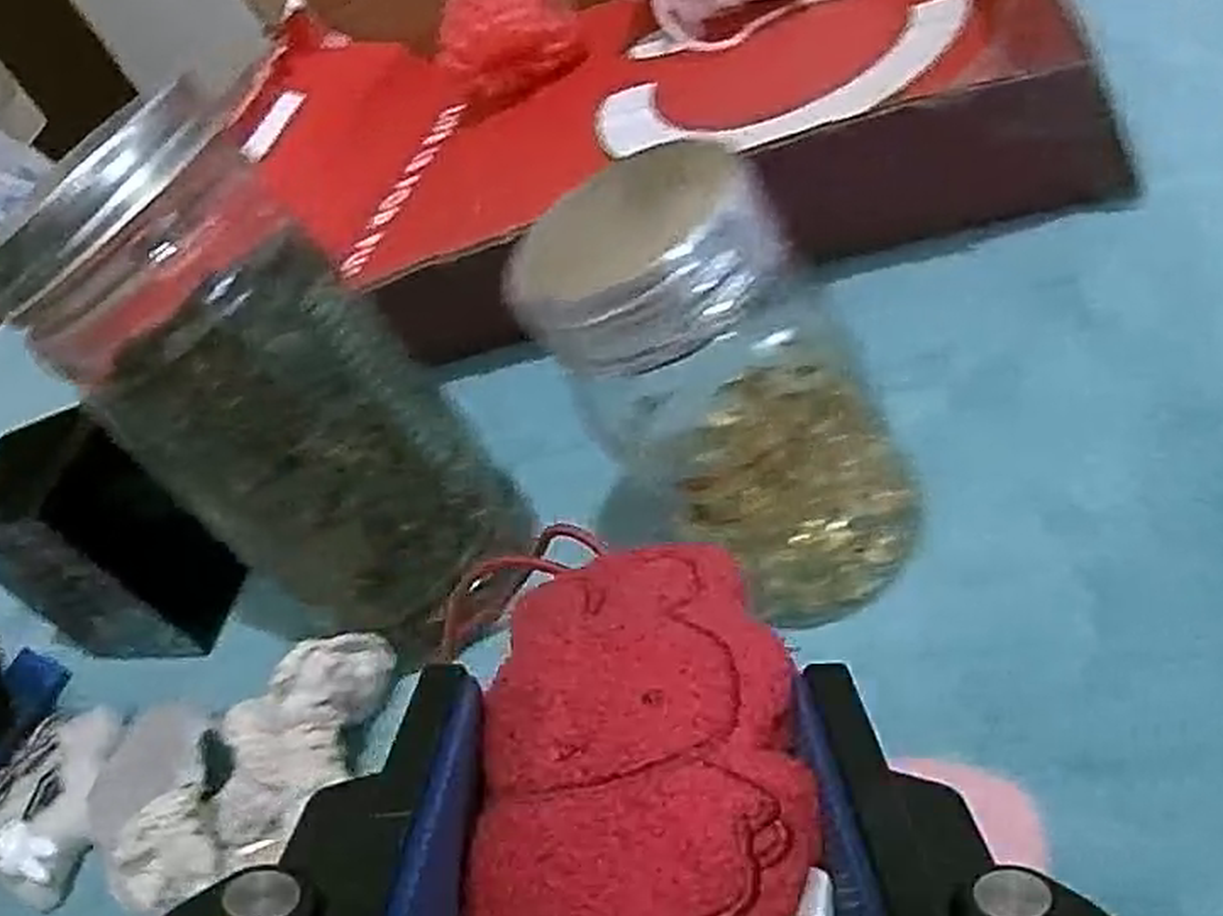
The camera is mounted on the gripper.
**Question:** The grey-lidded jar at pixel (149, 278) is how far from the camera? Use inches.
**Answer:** About 6.4 in from the camera.

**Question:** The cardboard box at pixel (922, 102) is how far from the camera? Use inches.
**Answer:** About 7.9 in from the camera.

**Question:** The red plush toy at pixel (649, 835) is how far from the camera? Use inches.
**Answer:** About 3.9 in from the camera.

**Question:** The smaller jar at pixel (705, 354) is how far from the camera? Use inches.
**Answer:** About 5.8 in from the camera.

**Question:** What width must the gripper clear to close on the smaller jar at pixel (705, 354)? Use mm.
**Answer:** Somewhere near 41 mm.

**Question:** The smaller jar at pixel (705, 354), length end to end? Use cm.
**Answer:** Around 8.6 cm, longest side.

